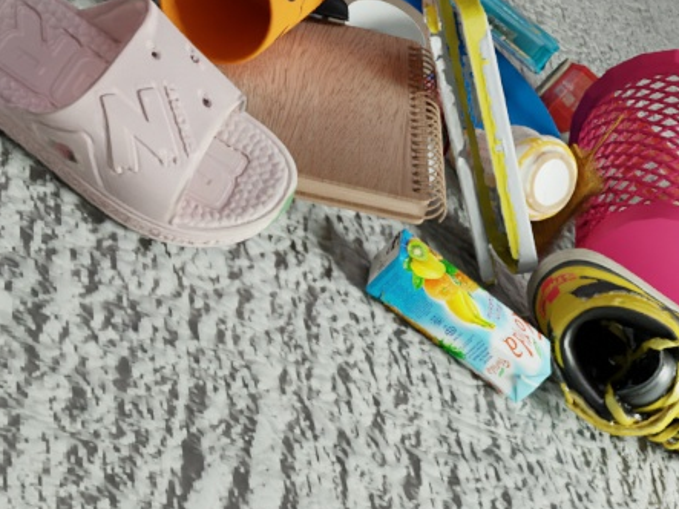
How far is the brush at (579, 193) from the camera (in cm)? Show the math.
Opposite edges: (589, 149), (541, 255)
True size across the view ≈ 8.6 cm
Apparent size = sqrt((589 - 541)^2 + (255 - 149)^2) = 116 px
Focal length ≈ 1410 px
Distance from the camera = focal length * true size / apparent size = 1410 * 8.6 / 116 = 104.5 cm
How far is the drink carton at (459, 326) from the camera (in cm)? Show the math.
Opposite edges: (386, 260), (544, 382)
True size across the view ≈ 12.2 cm
Apparent size = sqrt((544 - 386)^2 + (382 - 260)^2) = 200 px
Distance from the camera = focal length * true size / apparent size = 1410 * 12.2 / 200 = 86.0 cm
